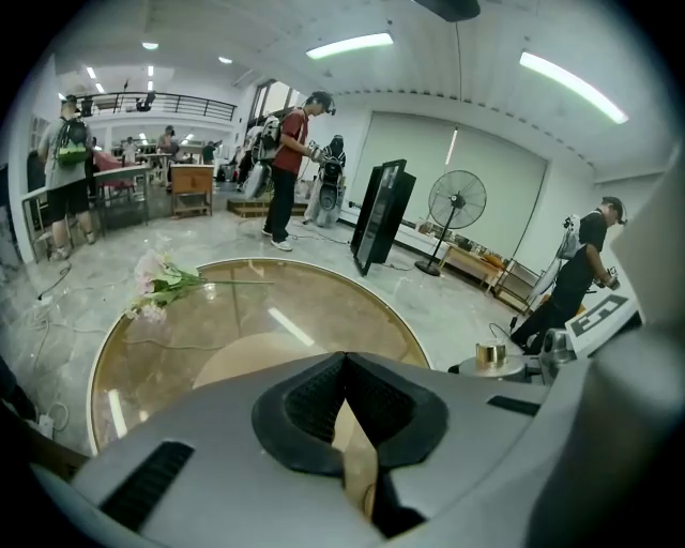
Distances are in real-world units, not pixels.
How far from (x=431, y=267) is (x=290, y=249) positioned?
2013 millimetres

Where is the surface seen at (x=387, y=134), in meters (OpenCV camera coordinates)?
(0.878, -2.720, 2.525)

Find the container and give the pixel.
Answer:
(490,359)

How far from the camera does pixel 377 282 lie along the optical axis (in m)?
1.468

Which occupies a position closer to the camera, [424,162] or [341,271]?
[341,271]

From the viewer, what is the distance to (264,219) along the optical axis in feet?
7.714

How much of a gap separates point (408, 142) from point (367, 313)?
3.434 m

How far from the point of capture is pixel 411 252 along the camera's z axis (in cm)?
285.0

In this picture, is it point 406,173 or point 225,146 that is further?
point 225,146

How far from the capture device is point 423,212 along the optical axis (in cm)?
273.0

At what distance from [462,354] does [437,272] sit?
1.485m

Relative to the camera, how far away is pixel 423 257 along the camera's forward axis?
9.032ft

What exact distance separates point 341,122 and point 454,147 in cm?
230.7

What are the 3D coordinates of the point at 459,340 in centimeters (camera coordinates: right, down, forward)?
(86.5, 50.3, 99.7)

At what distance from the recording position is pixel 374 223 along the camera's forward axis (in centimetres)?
141.8

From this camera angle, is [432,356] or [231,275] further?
[432,356]

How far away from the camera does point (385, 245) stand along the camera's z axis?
69.76 inches

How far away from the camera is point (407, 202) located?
1553mm
